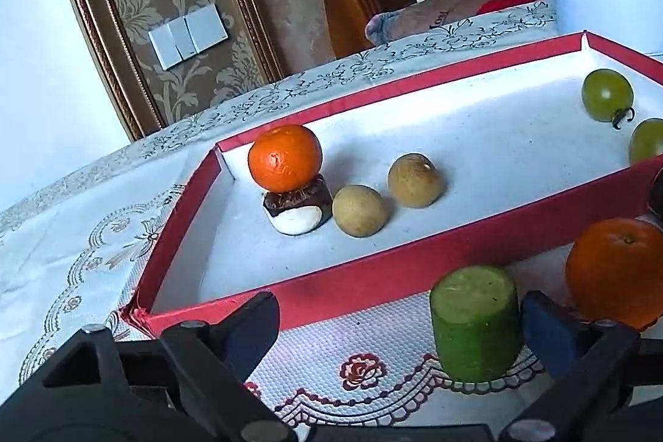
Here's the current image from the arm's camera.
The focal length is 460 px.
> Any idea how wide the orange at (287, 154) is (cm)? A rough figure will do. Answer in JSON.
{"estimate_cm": 4}
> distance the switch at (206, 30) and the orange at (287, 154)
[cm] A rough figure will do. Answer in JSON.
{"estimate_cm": 82}
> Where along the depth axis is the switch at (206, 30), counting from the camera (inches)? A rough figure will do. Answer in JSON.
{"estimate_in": 35}
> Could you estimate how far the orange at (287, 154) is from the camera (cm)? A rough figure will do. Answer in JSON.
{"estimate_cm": 24}
